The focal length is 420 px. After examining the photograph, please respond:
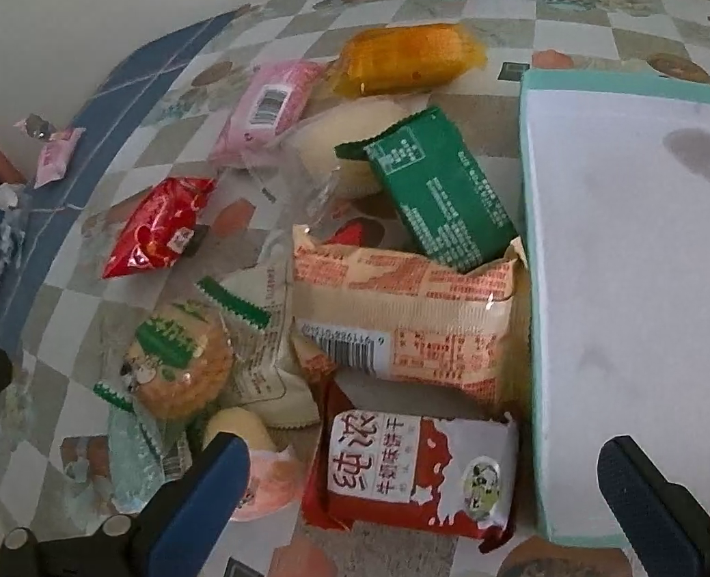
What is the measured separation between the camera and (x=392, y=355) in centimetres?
14.0

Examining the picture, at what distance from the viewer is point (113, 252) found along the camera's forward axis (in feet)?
0.72

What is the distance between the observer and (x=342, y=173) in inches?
7.55

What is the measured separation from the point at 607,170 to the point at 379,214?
0.404 ft

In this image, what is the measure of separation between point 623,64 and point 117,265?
1.172ft

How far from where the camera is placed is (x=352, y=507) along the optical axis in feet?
0.42

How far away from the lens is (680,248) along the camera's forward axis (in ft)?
0.50

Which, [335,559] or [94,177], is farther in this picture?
[94,177]

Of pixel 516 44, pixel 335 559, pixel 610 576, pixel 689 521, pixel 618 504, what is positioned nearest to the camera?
pixel 689 521

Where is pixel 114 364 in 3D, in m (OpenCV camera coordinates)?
(-0.153, 0.044, 0.230)

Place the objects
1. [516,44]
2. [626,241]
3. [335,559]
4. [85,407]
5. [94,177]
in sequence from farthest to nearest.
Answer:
[94,177], [516,44], [85,407], [626,241], [335,559]

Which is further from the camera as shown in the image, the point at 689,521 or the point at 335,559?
the point at 335,559

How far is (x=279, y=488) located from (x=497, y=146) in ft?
0.67

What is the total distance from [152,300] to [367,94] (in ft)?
0.62

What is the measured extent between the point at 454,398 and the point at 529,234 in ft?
0.23

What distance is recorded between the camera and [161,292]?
0.798 feet

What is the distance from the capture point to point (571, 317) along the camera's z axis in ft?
0.51

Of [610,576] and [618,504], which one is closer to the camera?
[618,504]

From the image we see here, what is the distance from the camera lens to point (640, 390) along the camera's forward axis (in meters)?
0.13

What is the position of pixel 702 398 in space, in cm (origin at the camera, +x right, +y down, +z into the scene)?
(13.6, 4.3, 12.1)

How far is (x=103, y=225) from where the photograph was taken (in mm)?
311

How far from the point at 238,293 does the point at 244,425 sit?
64mm

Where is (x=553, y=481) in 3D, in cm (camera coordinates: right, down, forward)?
(7.1, 7.1, 13.0)
